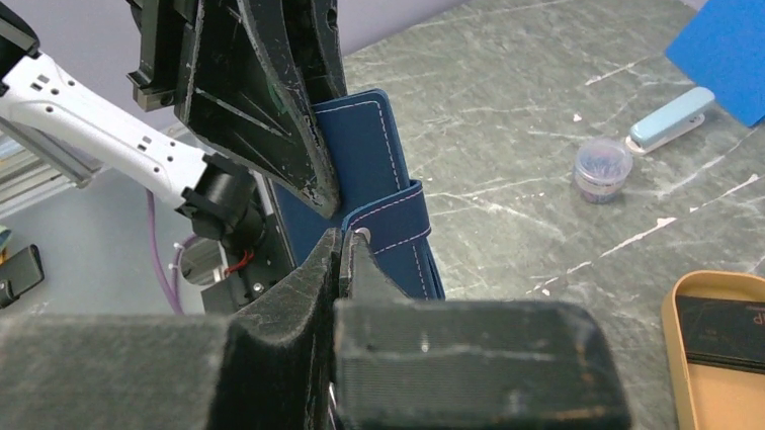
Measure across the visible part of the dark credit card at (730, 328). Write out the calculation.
Physical size ≈ 6.3 cm
Edges: (727, 366), (733, 300)
Size in the image = √((733 - 727)² + (366 - 300)²) = 66 px
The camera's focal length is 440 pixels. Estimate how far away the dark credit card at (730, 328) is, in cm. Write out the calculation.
Distance from the camera = focal length × physical size / size in the image = 440 × 6.3 / 66 = 42.0 cm
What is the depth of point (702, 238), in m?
0.486
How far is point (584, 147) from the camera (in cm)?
52.1
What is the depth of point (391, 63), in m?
0.753
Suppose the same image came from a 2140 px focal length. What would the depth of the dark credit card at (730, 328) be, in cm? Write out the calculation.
Distance from the camera = focal length × physical size / size in the image = 2140 × 6.3 / 66 = 204.3 cm
